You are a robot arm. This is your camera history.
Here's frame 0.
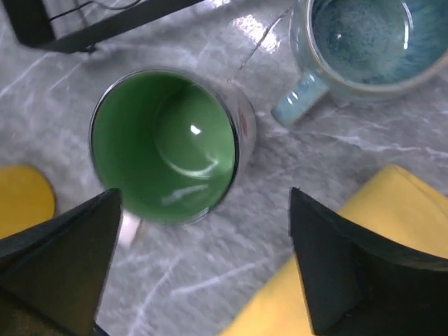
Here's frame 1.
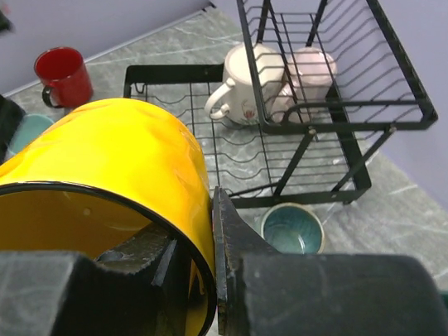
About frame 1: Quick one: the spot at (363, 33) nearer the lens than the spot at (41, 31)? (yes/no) yes
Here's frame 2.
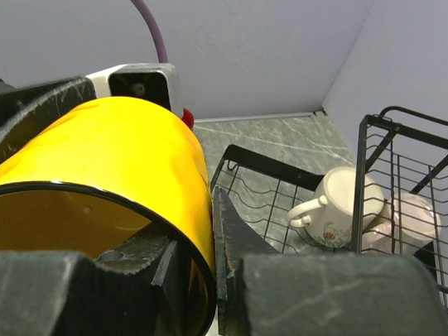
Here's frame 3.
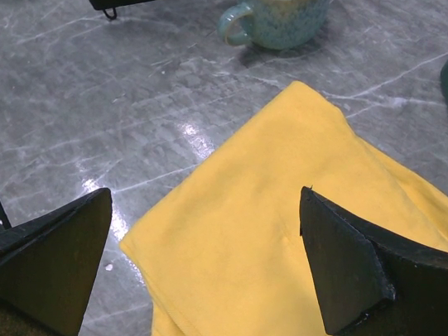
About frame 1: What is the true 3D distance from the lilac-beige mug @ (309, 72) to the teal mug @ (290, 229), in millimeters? approx. 262 mm
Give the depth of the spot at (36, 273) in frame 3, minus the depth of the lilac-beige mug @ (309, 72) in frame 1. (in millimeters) -455 mm
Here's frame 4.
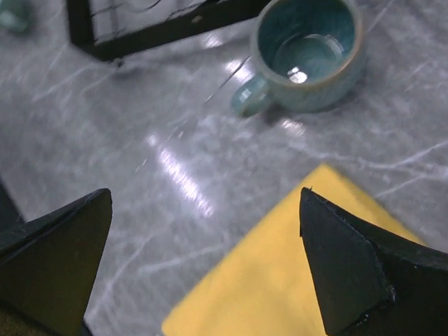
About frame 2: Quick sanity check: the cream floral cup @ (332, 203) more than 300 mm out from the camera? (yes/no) yes
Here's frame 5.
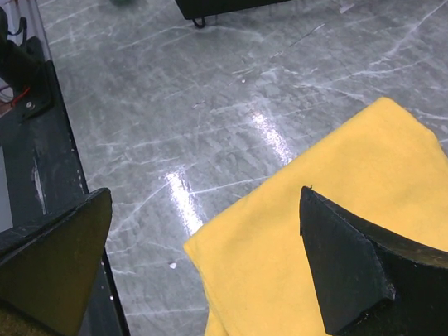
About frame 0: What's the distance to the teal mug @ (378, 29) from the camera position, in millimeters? approx. 254 mm
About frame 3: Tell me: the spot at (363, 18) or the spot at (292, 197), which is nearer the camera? the spot at (292, 197)
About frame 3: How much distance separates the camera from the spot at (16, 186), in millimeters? approx. 386 mm
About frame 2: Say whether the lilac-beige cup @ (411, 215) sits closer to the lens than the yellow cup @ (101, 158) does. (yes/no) no
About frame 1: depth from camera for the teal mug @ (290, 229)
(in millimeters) approx. 526 mm
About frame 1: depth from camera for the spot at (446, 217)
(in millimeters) approx. 585 mm
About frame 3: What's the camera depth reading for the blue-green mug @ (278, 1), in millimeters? approx. 329 mm
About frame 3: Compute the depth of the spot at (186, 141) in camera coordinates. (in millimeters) approx. 380 mm
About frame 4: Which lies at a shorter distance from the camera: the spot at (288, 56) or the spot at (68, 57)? the spot at (288, 56)
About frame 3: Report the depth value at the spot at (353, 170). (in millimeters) approx. 309 mm
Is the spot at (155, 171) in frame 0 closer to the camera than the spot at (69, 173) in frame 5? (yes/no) yes
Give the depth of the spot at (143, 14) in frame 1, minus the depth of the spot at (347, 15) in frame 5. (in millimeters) 352 mm
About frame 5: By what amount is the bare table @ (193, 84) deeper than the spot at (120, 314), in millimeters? approx. 93 mm
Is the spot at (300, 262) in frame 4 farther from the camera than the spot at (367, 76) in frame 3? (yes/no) no
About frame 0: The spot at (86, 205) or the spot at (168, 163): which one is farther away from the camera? the spot at (168, 163)
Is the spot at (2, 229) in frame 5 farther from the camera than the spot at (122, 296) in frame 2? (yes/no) yes
